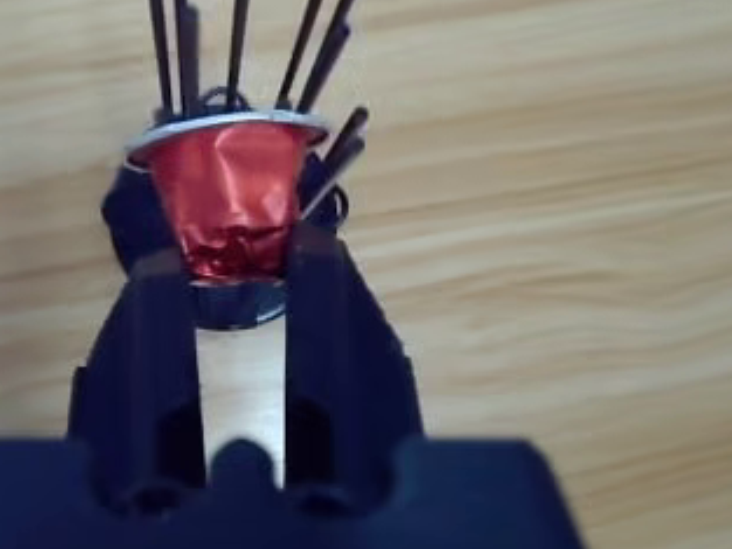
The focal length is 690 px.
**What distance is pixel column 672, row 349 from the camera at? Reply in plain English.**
Around 39.3 centimetres.

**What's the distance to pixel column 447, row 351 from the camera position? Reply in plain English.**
Approximately 36.1 centimetres.

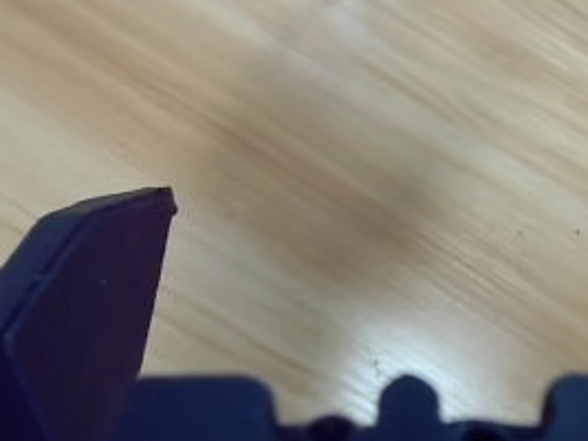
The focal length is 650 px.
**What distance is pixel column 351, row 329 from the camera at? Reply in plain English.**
Around 30.3 centimetres.

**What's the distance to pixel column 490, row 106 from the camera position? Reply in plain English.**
Approximately 31.1 centimetres.

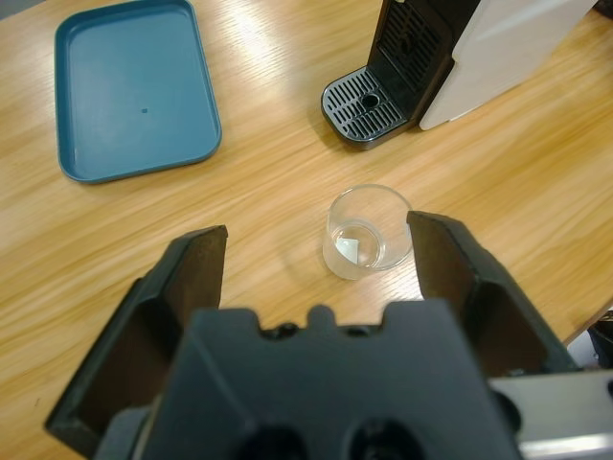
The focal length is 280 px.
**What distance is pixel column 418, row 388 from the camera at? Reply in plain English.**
Around 4.4 centimetres.

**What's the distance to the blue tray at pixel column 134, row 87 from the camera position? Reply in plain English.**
Approximately 32.8 centimetres.

